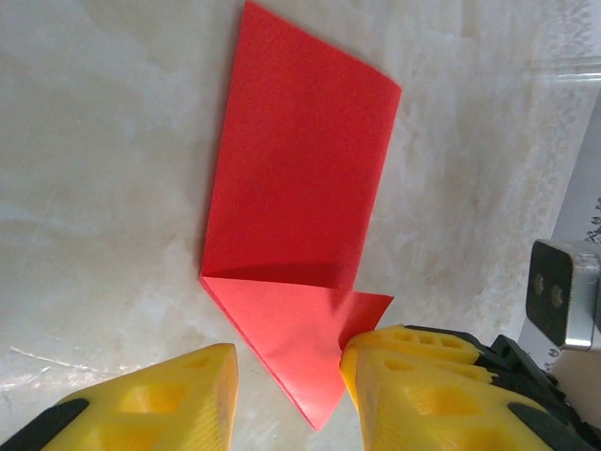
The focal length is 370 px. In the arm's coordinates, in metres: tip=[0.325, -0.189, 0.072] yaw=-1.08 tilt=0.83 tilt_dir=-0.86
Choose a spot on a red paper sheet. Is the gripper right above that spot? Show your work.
Red paper sheet: pixel (307, 126)
Spot straight below the gripper: (180, 292)
Error right in the image ≈ 0.061 m
Error up in the image ≈ 0.057 m
Image right, in the arm's axes = (cos(yaw), sin(yaw)) = (cos(-1.08), sin(-1.08)) = (0.471, -0.882)
Image up, in the arm's axes = (-sin(yaw), cos(yaw)) = (0.882, 0.471)
Move = error right × image right + error up × image up = 0.061 × (0.471, -0.882) + 0.057 × (0.882, 0.471) = (0.079, -0.027) m
Goal = tip + move = (0.325, -0.189) + (0.079, -0.027) = (0.404, -0.216) m
Distance to move = √(0.079² + (-0.027)²) = 0.083 m
Lined up (within 0.02 m)? 0.083 ≥ 0.02, so no
